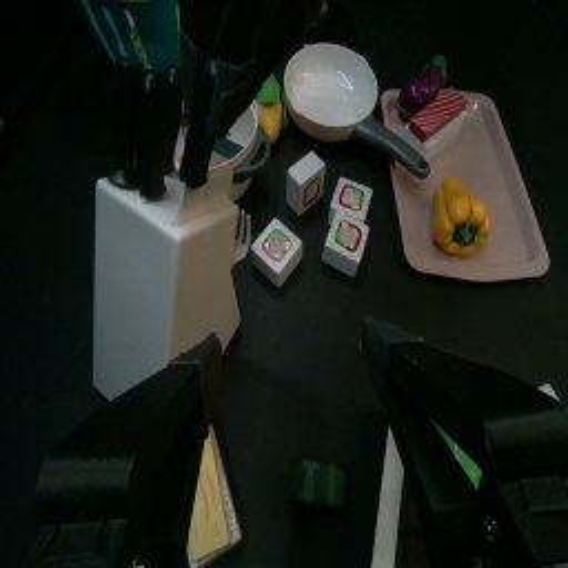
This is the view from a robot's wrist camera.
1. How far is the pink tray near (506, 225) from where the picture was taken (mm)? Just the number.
380
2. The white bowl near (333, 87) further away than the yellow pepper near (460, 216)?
yes
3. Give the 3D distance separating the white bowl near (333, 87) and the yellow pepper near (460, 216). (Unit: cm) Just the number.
22.1
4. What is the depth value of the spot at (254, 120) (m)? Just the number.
0.372
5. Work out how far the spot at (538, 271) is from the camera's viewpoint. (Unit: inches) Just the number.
13.5
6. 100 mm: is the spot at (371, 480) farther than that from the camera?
yes
